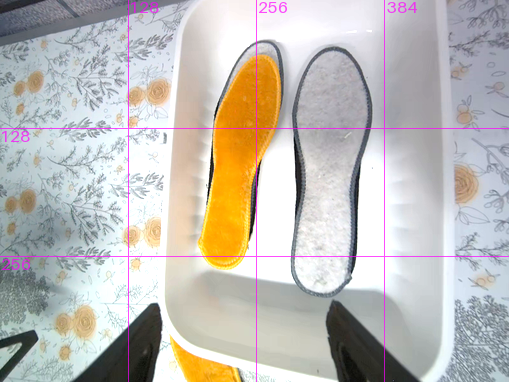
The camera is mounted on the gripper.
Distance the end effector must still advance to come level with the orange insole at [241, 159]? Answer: Estimated 170 millimetres.
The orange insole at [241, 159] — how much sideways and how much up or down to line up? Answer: 3 millimetres to the left and 11 millimetres up in the end effector's frame.
